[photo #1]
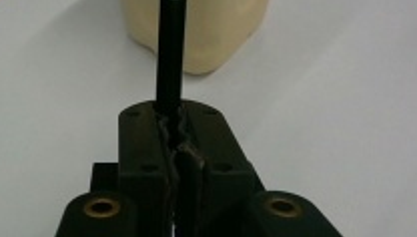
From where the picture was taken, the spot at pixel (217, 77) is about 12.3 inches away.
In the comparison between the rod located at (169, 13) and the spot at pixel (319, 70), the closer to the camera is the rod located at (169, 13).
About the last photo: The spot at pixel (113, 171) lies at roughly 3.6 inches from the camera.
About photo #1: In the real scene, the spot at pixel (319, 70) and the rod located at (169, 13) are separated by 9.3 inches, point to point.
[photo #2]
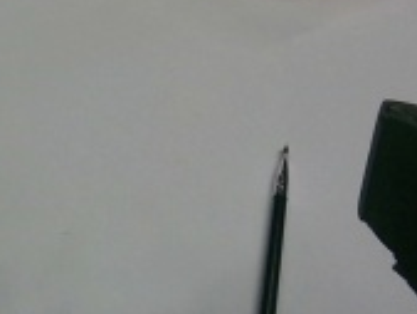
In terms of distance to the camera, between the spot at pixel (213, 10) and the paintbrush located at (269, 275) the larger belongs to the spot at pixel (213, 10).
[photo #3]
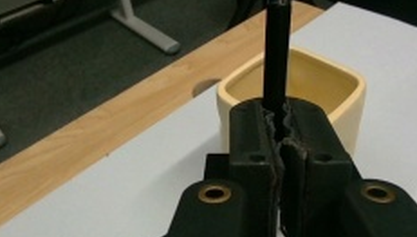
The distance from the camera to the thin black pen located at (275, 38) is 4.0 inches.
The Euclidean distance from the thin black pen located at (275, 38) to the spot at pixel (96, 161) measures 13.5 inches.
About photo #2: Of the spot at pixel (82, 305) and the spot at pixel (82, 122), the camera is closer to the spot at pixel (82, 305).
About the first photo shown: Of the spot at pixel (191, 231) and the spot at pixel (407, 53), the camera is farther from the spot at pixel (407, 53).
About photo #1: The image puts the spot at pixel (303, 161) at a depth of 11.1 inches.
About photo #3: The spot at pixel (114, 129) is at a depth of 17.6 inches.
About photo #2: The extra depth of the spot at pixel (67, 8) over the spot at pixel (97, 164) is 4.1 inches.
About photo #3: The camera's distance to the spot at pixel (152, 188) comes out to 13.9 inches.
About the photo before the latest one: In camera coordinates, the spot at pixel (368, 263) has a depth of 9.4 inches.
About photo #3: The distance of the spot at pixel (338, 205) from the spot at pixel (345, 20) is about 19.7 inches.
